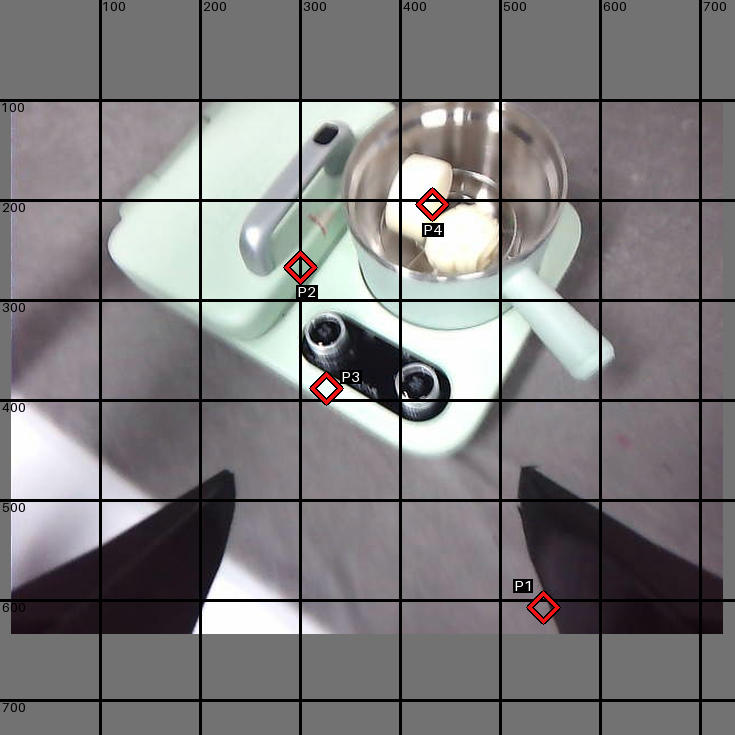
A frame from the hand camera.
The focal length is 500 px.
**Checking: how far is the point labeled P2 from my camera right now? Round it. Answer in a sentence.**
From the lens, the point labeled P2 is about 42 cm away.

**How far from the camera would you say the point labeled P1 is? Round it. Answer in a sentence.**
Relative to the camera, the point labeled P1 sits at a depth of 38 cm.

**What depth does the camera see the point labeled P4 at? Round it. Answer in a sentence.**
From where the picture was taken, the point labeled P4 is about 37 cm away.

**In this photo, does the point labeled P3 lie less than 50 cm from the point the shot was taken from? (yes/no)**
Yes

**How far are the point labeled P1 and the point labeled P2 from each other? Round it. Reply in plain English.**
Straight-line distance, the point labeled P1 to the point labeled P2: 33 cm.

